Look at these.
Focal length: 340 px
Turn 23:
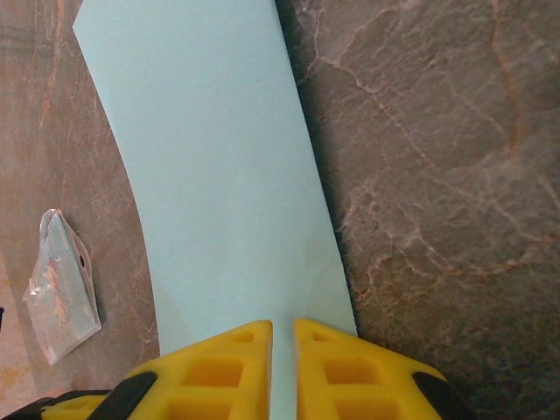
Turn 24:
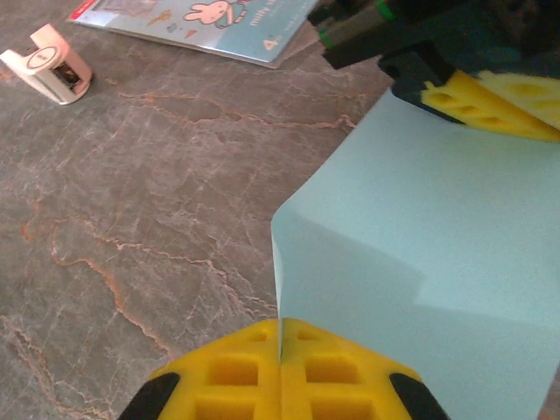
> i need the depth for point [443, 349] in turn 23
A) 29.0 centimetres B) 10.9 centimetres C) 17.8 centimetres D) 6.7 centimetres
D
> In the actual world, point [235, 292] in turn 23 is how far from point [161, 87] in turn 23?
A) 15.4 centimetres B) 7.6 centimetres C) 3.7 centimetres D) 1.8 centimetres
B
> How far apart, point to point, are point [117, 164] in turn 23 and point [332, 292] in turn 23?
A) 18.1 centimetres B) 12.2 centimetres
B
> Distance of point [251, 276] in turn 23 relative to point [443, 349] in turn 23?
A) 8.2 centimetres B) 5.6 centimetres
B
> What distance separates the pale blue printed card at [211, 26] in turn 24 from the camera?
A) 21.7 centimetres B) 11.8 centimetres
A
